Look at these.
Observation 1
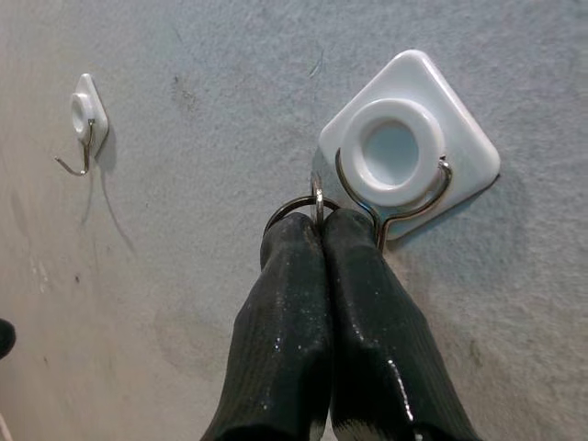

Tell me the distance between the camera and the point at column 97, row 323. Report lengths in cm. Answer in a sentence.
The depth is 32.5 centimeters.
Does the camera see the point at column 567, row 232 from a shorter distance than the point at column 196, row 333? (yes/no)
yes
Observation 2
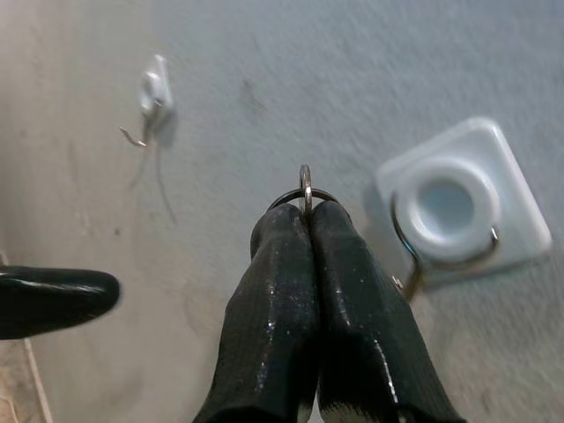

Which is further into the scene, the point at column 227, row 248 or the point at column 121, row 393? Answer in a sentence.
The point at column 121, row 393 sits farther back.
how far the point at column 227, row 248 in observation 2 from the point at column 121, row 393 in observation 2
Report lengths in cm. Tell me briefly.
Around 31.4 centimeters, point to point.
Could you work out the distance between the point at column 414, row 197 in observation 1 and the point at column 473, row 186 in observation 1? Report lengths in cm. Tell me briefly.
Roughly 1.5 centimeters.
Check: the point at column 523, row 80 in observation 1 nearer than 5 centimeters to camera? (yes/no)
no
